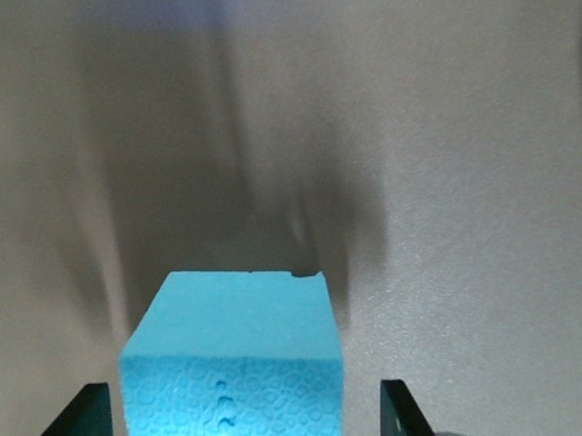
Question: how far away is the blue block near x=232, y=389 from the camera in this shot
(Unit: millimetres)
Answer: 117

Question: What's the camera depth reading for point x=547, y=406 (millimetres)?
Answer: 193

Question: What distance is point x=84, y=271 from the camera at (millimetres)?
Answer: 173

Question: i need the depth for point x=112, y=228
(Unit: millimetres)
Answer: 169

Question: distance from camera to point x=293, y=342 (millimetres)?
Answer: 122

Question: Q: distance between the blue block near x=232, y=389 and point x=293, y=342 (millimetres)?
Answer: 20

